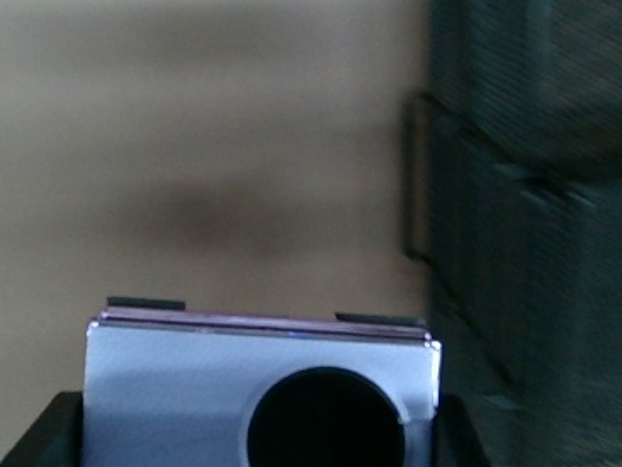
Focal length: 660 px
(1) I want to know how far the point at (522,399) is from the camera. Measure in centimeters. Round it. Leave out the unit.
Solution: 25
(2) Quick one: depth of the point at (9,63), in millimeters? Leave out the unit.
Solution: 298
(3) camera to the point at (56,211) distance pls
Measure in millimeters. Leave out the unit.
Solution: 328
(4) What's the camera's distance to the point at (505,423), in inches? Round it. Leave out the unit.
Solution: 10
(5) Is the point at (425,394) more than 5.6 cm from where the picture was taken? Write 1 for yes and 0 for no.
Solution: 1
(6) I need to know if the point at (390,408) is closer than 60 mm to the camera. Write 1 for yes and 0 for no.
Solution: 0
